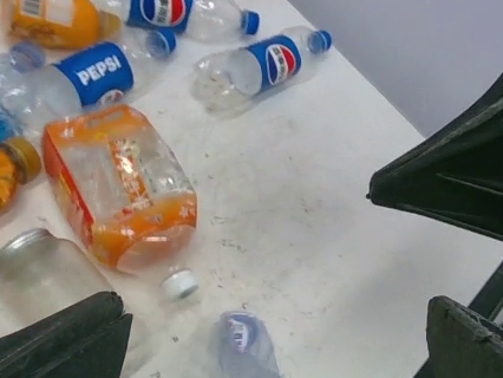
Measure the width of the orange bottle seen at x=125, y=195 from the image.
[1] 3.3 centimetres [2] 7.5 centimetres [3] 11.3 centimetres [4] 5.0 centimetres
3
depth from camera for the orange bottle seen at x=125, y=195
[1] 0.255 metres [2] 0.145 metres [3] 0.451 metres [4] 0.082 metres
3
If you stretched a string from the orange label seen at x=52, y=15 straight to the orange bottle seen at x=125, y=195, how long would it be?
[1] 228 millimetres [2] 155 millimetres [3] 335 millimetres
1
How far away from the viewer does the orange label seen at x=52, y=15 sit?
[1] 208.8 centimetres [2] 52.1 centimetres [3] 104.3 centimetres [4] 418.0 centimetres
2
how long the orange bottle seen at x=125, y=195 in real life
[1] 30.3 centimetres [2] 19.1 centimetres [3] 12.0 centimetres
2
